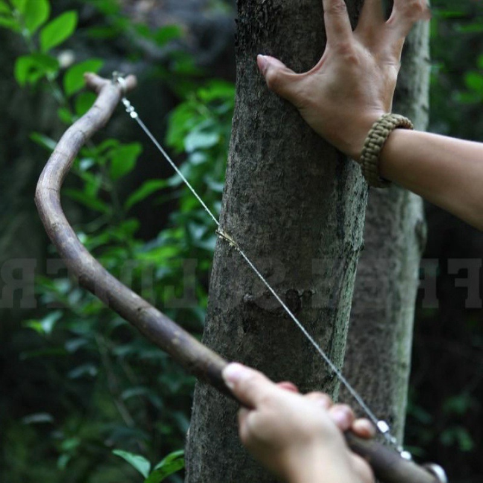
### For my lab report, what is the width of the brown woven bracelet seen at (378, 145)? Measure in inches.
0.7 inches

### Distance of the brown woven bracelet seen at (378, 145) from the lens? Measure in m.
0.932 meters

